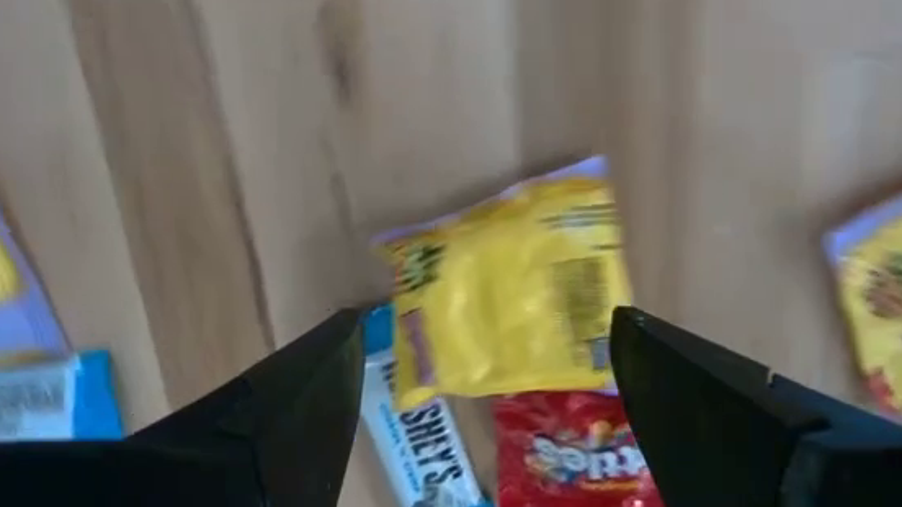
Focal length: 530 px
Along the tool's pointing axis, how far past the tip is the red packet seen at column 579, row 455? approximately 4 cm
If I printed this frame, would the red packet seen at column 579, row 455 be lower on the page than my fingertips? yes
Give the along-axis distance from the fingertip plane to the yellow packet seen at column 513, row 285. approximately 4 cm
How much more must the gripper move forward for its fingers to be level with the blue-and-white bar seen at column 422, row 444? approximately 5 cm
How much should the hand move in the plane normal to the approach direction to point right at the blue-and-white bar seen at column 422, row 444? 2 cm to the left, 7 cm down
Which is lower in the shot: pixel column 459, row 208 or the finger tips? the finger tips
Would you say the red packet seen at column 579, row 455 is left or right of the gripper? right
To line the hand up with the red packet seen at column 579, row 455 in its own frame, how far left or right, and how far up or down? 3 cm to the right, 7 cm down
